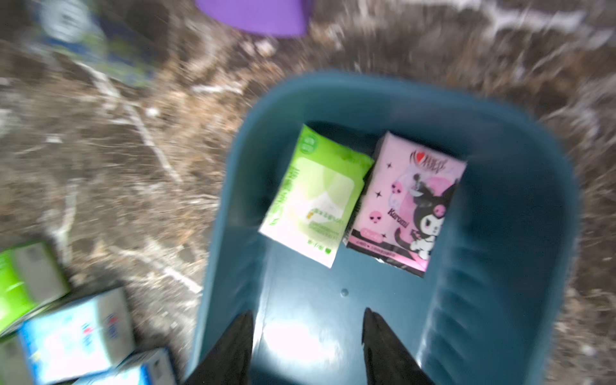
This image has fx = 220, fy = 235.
What two moves in the plane at right angles to the fingers would put the TCP in line with the box located at x=78, y=340? Answer in a sentence.
Answer:
I'd say 18.0 cm left and 8.2 cm down.
After a 2 cm push forward along its pointing axis, is the end effector still shy of the pink cartoon-printed packet located at x=401, y=211? True or false?
Answer:
True.
Are the gripper and the lime-green packet located at x=311, y=209 aligned to within 4.1 cm? True or false?
Answer:
True.
In which lateral direction, left or right, does the pink cartoon-printed packet located at x=401, y=211 sit relative to the gripper? Tell me briefly.
Answer:
Easy: right.
How much should the hand move up or down, in its own frame, to line up with the pink cartoon-printed packet located at x=401, y=211? Tell me briefly.
Answer:
Target offset 2.2 cm up.
